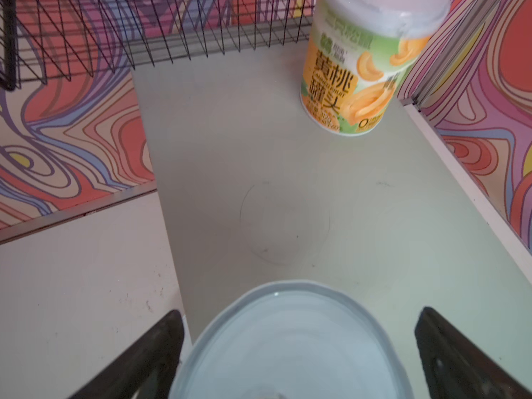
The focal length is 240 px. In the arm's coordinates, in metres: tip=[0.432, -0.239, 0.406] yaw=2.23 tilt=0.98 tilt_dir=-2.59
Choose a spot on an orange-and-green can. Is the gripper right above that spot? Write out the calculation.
Orange-and-green can: at (361, 72)
Spot straight below the gripper: (284, 328)
Offset right in the picture ~ 0.038 m
Offset up in the picture ~ 0.126 m
Picture right, in the arm's axes = (cos(yaw), sin(yaw)) = (cos(2.23), sin(2.23)) = (-0.612, 0.790)
Picture up, in the arm's axes = (-sin(yaw), cos(yaw)) = (-0.790, -0.612)
Move = offset right * picture right + offset up * picture up = 0.038 * (-0.612, 0.790) + 0.126 * (-0.790, -0.612) = (-0.123, -0.047) m
Goal = tip + move = (0.432, -0.239) + (-0.123, -0.047) = (0.309, -0.286) m
Length of the move = sqrt((-0.123)**2 + (-0.047)**2) = 0.132 m
Lined up (within 0.02 m)? 0.132 >= 0.02, so no
